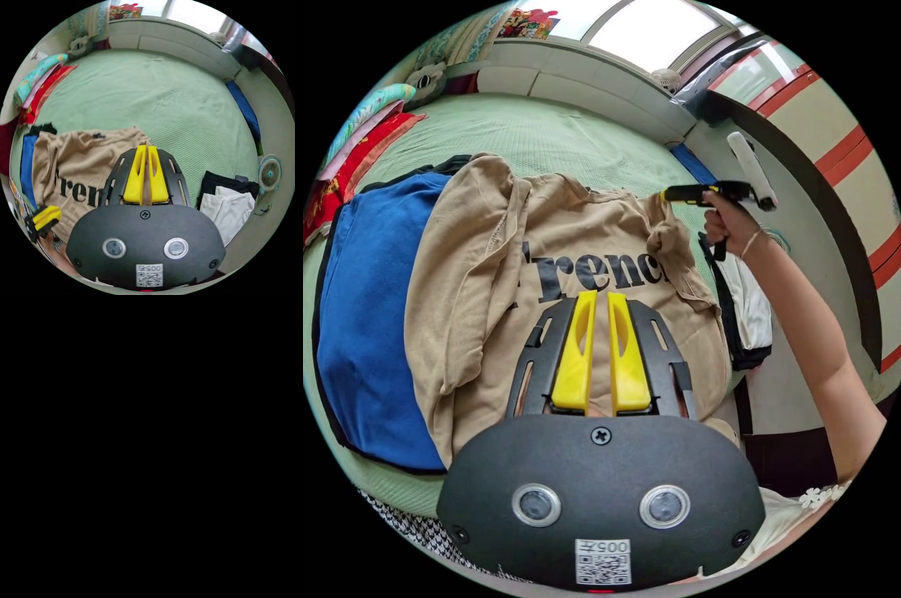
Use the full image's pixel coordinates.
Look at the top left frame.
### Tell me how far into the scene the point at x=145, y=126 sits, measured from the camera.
27.4 cm

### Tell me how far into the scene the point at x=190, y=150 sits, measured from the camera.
27.0 cm

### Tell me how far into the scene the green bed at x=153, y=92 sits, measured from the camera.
33.6 cm

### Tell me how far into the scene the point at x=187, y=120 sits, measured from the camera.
30.6 cm

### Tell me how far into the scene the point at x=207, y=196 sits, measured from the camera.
18.7 cm

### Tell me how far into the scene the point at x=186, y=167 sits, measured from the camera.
25.2 cm

